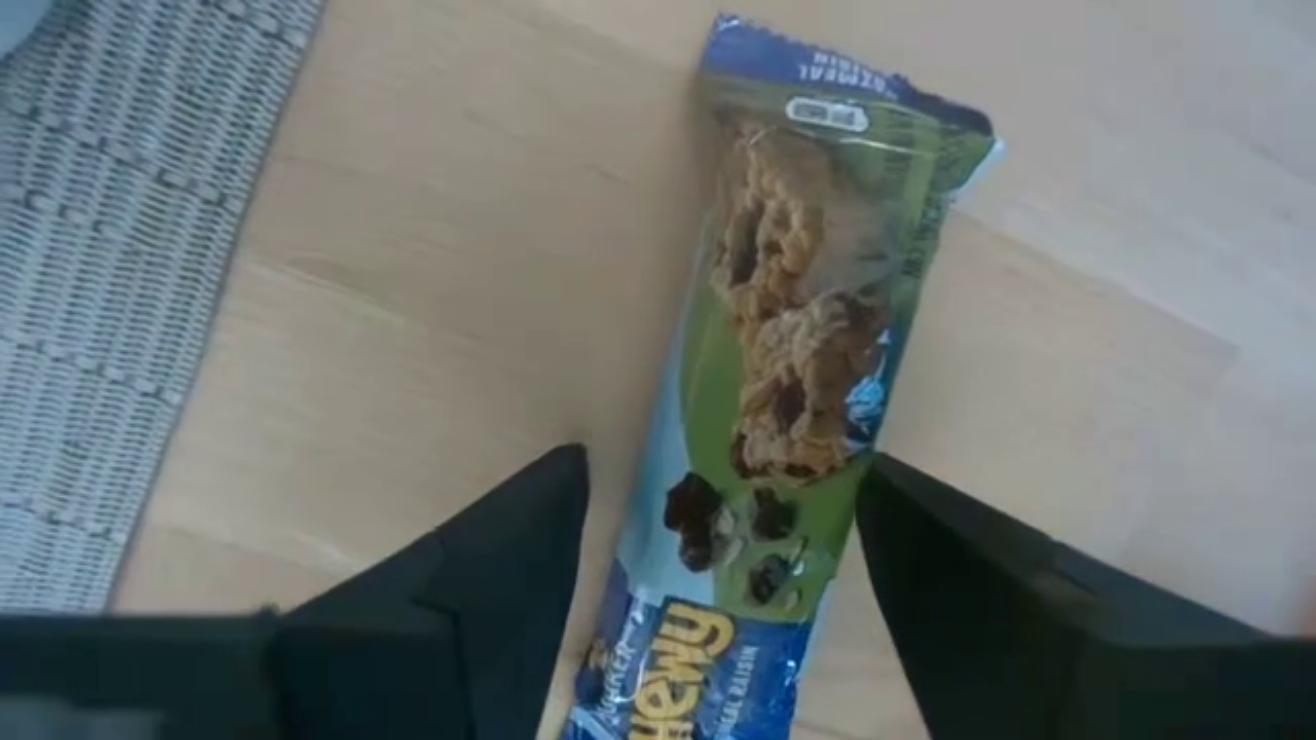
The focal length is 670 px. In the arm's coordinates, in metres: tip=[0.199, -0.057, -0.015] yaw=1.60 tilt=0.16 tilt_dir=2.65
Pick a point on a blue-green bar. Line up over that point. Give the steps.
Blue-green bar: pixel (792, 391)
Going straight down, the gripper lands at: (720, 484)
Gap right in the image ≈ 0.006 m
Gap up in the image ≈ 0.021 m
Image right, in the arm's axes = (cos(yaw), sin(yaw)) = (cos(1.60), sin(1.60)) = (-0.029, 1.000)
Image up, in the arm's axes = (-sin(yaw), cos(yaw)) = (-1.000, -0.029)
Move = gap right * image right + gap up * image up = 0.006 * (-0.029, 1.000) + 0.021 * (-1.000, -0.029) = (-0.021, 0.005) m
Goal = tip + move = (0.199, -0.057) + (-0.021, 0.005) = (0.178, -0.052) m
Length of the move = sqrt((-0.021)^2 + 0.005^2) = 0.022 m
Lined up already (within 0.02 m)? 0.022 >= 0.02, so no
